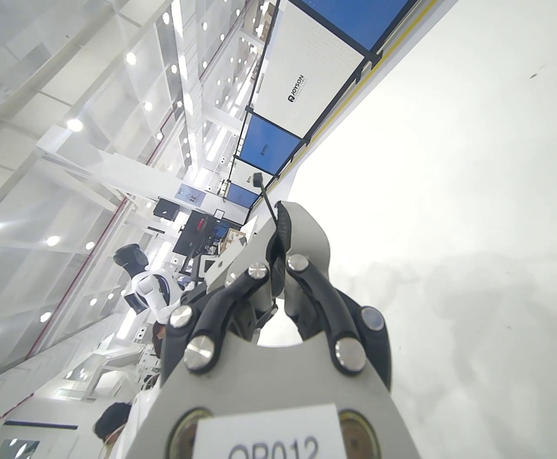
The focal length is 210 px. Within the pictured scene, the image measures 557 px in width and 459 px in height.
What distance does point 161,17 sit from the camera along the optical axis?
4.632 meters

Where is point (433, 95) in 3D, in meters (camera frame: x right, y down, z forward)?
(0.186, -0.151, 0.243)

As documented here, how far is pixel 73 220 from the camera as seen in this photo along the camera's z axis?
4833 mm

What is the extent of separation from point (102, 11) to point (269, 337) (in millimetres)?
6702

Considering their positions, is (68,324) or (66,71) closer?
(66,71)

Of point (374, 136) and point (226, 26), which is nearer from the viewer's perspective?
point (374, 136)

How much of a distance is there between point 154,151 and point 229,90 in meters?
3.175

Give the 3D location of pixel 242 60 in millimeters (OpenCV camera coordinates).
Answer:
(-1337, -5326, 6586)

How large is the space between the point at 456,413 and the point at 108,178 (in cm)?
587.9

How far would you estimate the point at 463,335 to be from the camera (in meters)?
0.132

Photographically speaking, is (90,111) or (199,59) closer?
(90,111)

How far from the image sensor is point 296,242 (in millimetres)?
102

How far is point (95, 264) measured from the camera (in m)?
5.422

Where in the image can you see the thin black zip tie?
(266,198)

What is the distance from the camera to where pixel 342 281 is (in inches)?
10.39

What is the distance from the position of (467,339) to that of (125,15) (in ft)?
22.794

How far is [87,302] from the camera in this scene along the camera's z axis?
5839 millimetres

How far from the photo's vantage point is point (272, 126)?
294.2 centimetres
